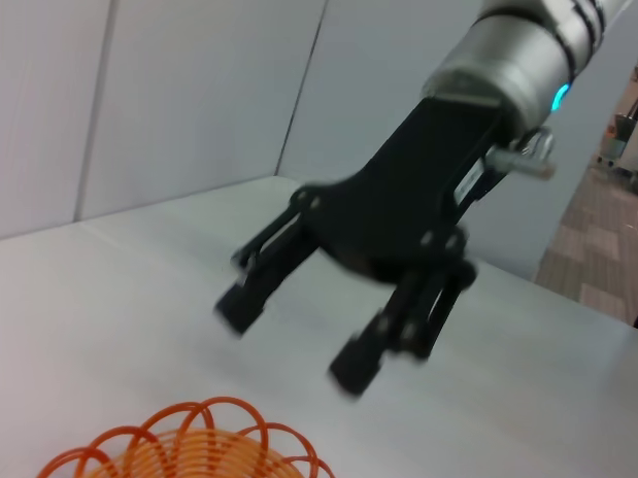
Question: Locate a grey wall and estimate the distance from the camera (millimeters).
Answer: (197,87), 636 mm

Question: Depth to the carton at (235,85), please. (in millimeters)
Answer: No carton in view, so I can't say.

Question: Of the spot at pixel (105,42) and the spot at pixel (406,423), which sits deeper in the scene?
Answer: The spot at pixel (105,42).

